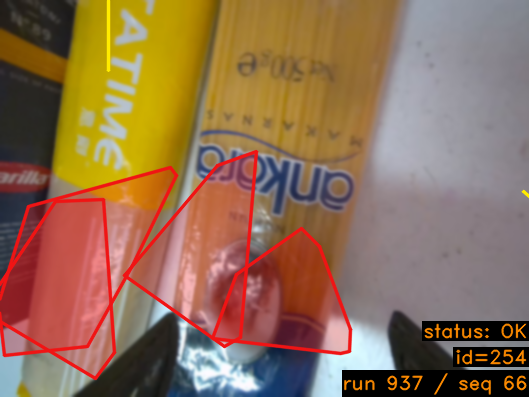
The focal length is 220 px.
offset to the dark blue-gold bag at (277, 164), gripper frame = 0.0 cm to the left; 5.4 cm up; 3.6 cm forward
